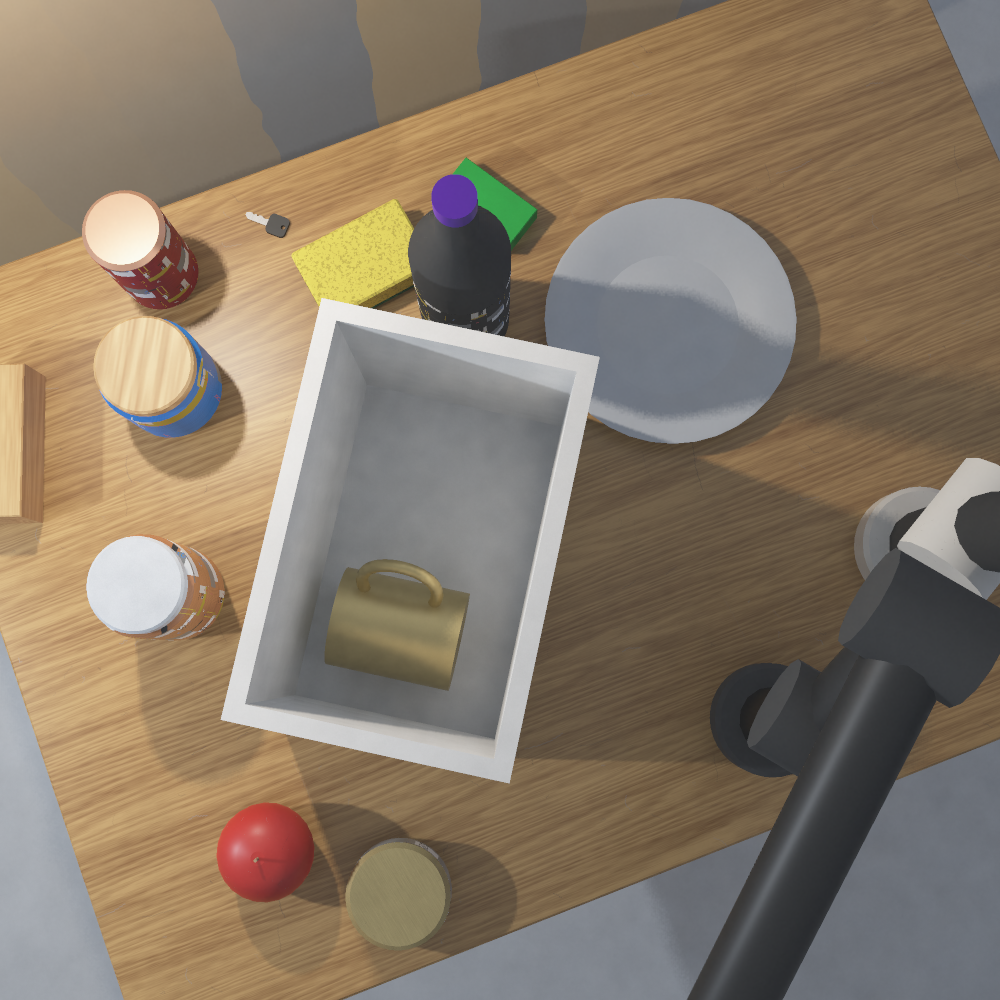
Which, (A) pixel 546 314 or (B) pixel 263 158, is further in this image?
(B) pixel 263 158

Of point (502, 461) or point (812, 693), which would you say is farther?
point (502, 461)

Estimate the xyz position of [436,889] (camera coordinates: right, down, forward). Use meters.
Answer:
(-0.051, 0.314, 1.044)

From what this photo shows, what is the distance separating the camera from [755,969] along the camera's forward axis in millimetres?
829

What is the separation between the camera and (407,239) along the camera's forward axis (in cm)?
110.8

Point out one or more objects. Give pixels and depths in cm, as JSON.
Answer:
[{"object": "sponge", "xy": [360, 259], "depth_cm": 110.6}]

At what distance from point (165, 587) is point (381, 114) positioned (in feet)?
2.067

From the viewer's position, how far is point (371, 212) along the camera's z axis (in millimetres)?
1111

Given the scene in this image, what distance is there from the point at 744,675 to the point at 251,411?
47.6 centimetres

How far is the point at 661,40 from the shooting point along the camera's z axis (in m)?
1.168

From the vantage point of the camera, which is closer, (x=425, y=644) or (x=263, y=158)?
(x=425, y=644)

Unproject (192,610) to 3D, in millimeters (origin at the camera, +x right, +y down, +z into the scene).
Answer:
(-238, 86, 1004)

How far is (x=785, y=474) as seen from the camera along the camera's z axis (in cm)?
112.0

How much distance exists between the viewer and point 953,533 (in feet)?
3.058

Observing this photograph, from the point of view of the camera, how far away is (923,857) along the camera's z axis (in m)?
1.694

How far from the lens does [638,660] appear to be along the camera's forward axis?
3.612 ft

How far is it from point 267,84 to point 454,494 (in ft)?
1.432

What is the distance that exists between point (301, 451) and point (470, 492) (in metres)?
0.245
